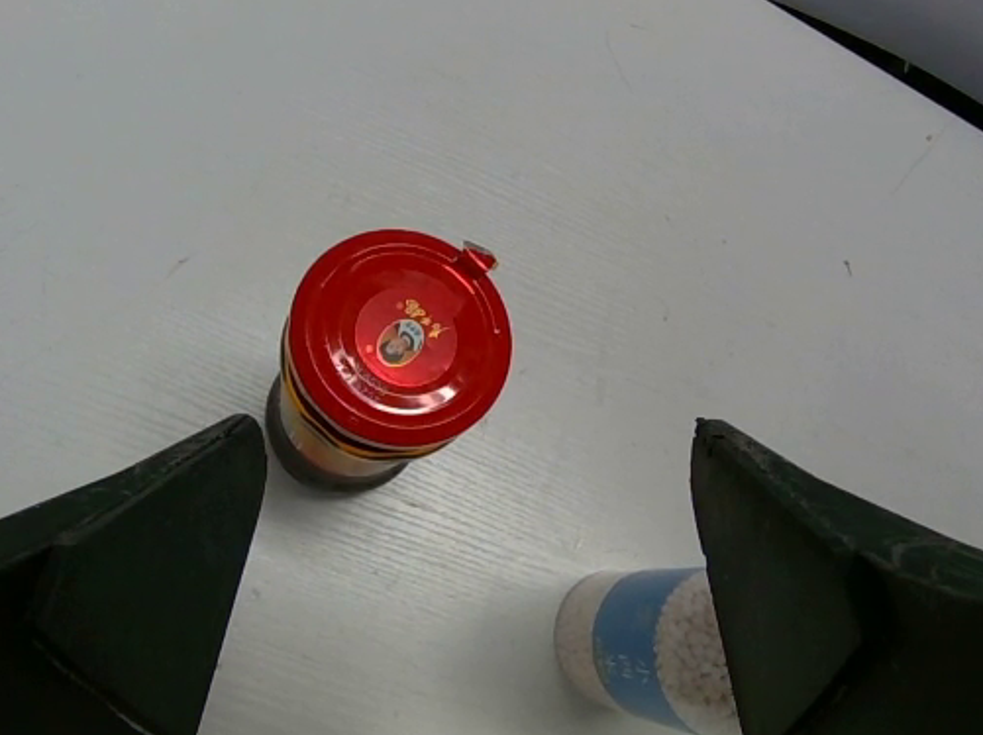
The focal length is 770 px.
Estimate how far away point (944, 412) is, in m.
0.465
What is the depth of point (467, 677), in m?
0.330
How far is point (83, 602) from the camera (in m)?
0.086
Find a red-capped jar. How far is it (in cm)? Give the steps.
Location: (395, 345)
Endpoints: (283, 337), (498, 389)
Apparent size = sqrt((498 - 283)^2 + (389 - 337)^2) = 221 px
Real size ≈ 6.3 cm
Depth = focal length * real size / apparent size = 770 * 6.3 / 221 = 22.0 cm
